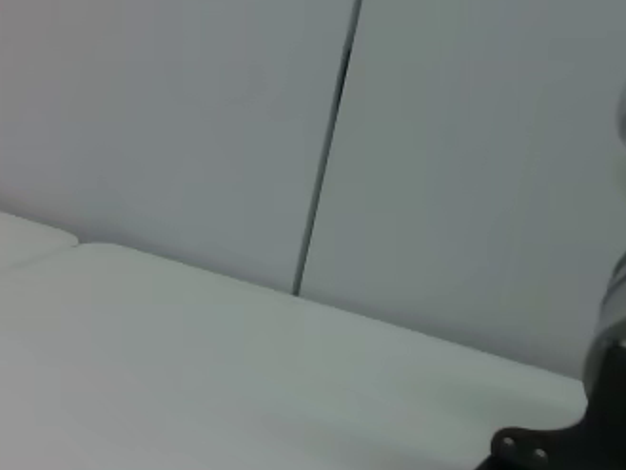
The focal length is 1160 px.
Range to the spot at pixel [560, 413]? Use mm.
785 mm

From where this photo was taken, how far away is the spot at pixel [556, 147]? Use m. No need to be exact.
0.86 m

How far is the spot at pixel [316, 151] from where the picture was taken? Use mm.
910 mm

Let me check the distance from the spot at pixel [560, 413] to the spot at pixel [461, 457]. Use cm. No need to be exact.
13 cm

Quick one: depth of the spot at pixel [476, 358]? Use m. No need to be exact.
0.87 m

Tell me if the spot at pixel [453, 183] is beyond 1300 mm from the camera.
nope

